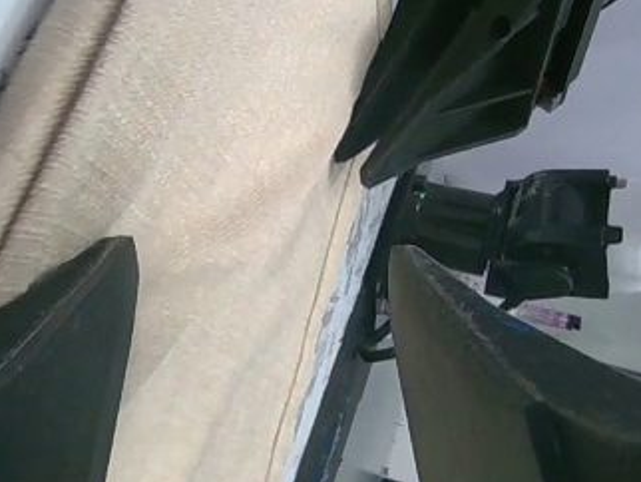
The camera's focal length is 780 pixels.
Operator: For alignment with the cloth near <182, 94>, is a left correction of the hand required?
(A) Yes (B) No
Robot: A
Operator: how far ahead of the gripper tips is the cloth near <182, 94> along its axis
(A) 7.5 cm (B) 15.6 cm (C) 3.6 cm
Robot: C
